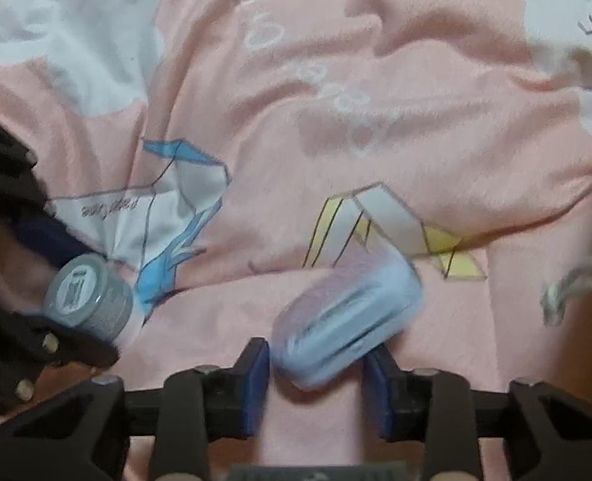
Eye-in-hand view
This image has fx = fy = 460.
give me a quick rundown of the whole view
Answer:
Dark gripper fingers reach in from the bottom over a soft, wrinkled cloth printed with origami-style birds. A blurry rounded object in pale blue and pinkish tones is near the fingers. At the left, dark mechanical parts sit beside a small round container with a silvery-grey top.
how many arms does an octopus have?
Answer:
An octopus has eight arms.
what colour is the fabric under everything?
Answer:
It's mostly a pale pink or peach, with printed designs on it.
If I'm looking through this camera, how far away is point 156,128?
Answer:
In camera coordinates, point 156,128 has a depth of 0.239 metres.
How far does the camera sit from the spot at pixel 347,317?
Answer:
The spot at pixel 347,317 sits 0.138 metres from the camera.
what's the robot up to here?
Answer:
Picking up or placing a small object
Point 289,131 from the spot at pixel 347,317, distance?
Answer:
Point 289,131 and the spot at pixel 347,317 sit about 0.115 metres from each other.
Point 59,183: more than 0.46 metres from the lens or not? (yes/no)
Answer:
No
